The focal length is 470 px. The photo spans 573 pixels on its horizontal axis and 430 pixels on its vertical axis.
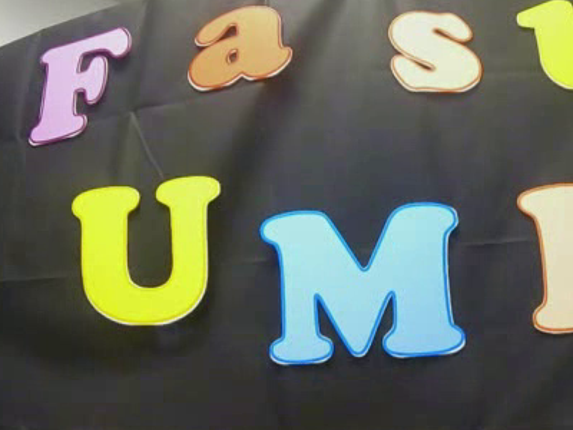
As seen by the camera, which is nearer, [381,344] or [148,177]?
[381,344]

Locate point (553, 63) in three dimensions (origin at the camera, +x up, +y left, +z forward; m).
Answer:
(0.378, -0.529, 0.784)

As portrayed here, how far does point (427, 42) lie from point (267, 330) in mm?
726

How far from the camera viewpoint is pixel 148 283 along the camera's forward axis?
88.1 cm

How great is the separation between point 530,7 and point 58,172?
1.13 metres

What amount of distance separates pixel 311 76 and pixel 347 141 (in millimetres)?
183

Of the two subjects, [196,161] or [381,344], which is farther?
[196,161]

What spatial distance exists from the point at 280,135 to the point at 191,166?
0.19 m

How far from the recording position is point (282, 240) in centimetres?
83.0

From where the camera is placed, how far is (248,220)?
862mm

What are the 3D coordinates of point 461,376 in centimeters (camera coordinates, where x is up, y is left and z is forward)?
(-30.3, -29.6, 68.8)

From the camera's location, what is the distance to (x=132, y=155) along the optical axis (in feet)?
3.13

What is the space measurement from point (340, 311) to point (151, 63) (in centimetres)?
76.2

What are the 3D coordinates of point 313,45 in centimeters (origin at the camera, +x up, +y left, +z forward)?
(41.2, -4.8, 91.7)

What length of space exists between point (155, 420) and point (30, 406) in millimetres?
330

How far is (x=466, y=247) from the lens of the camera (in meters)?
0.74

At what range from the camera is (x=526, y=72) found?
2.604 feet

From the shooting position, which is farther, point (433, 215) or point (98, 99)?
point (98, 99)

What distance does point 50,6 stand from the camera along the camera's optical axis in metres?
1.87

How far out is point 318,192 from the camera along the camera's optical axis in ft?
2.76

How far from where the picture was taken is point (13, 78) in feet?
3.39
